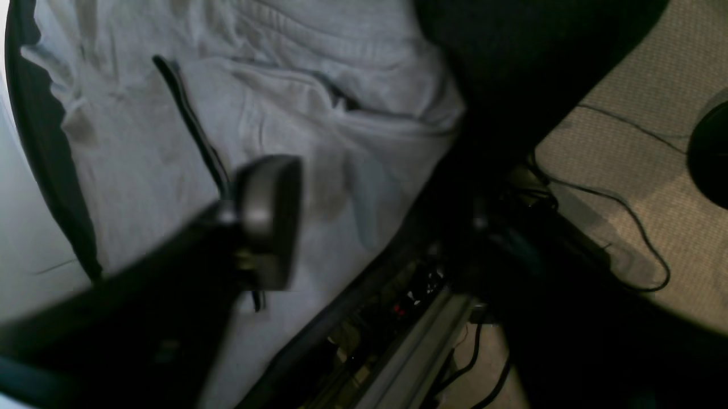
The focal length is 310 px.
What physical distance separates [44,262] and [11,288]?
0.06 meters

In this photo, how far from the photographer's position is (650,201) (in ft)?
1.74

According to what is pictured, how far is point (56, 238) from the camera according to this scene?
64.7 cm

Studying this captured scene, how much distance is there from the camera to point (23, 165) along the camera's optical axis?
0.66 m

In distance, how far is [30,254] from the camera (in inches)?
24.04

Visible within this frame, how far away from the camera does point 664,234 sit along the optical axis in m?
0.54

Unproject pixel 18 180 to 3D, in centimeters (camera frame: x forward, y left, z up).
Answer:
(64.7, 73.4, 5.1)

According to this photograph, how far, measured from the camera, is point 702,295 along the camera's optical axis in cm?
53.4

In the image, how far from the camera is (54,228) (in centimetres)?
65.3

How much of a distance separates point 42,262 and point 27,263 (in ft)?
0.07

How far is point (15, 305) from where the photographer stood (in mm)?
565

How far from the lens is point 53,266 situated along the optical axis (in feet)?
2.06

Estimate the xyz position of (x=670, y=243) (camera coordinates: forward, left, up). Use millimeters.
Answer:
(536, -533, -68)

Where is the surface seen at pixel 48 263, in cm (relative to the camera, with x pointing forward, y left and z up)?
(62.2, 64.3, -12.0)
